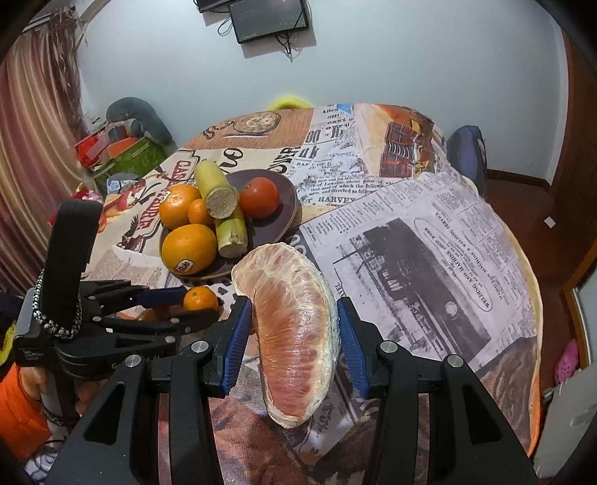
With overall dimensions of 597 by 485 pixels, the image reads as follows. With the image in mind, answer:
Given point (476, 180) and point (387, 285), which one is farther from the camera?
point (476, 180)

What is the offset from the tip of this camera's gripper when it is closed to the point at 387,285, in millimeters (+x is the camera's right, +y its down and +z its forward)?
(86, -2, 67)

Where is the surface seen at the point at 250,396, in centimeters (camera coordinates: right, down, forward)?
(-3.2, 11.6, 15.1)

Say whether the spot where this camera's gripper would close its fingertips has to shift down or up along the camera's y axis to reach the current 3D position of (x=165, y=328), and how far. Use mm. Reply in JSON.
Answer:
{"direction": "down", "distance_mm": 20}

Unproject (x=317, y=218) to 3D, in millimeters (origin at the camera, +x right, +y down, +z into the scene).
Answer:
(30, -34, 266)

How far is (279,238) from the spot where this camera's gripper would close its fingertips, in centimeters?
11.5

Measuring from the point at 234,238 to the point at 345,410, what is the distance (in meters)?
0.18

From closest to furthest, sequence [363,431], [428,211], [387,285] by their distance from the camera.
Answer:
1. [363,431]
2. [387,285]
3. [428,211]

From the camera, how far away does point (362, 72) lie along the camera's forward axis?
0.93 m

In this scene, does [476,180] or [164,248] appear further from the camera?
[476,180]

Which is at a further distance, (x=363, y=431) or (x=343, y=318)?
(x=363, y=431)

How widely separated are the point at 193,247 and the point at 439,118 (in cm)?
145.4

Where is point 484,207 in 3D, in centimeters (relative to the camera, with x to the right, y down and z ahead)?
(27.1, -5.5, 23.7)

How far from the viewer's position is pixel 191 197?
270 mm

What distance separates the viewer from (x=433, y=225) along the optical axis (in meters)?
0.23

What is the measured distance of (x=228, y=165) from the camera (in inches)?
17.60

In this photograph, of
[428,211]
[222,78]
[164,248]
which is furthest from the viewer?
[222,78]

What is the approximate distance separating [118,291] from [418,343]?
258mm

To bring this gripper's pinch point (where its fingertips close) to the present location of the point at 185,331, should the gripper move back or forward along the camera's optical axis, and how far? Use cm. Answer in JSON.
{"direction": "forward", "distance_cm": 2.1}

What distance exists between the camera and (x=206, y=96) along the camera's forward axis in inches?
45.41

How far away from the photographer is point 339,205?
27.6 centimetres

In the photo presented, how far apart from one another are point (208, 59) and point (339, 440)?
1598 mm

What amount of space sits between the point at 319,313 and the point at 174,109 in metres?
1.68

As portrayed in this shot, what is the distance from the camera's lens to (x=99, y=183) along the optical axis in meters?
1.19

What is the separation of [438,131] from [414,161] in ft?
0.83

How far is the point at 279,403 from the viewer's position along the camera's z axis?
0.08 meters

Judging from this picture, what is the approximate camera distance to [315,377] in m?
0.09
